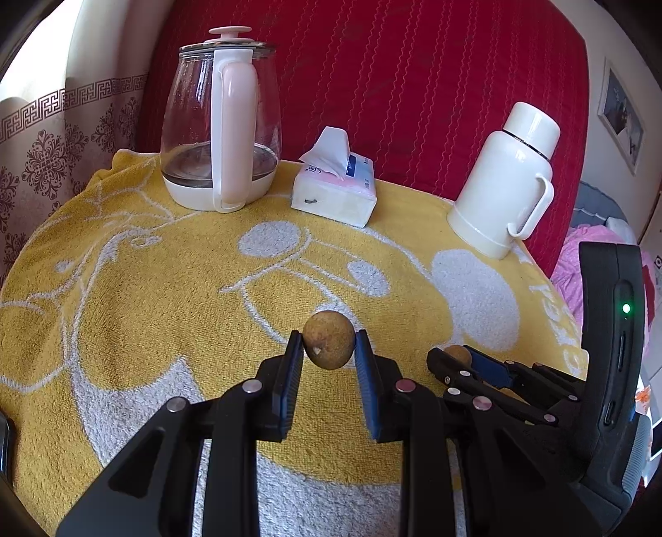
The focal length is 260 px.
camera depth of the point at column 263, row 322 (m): 0.170
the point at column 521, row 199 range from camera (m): 0.264
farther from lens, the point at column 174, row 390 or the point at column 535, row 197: point at column 535, row 197
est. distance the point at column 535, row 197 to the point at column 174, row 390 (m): 0.432
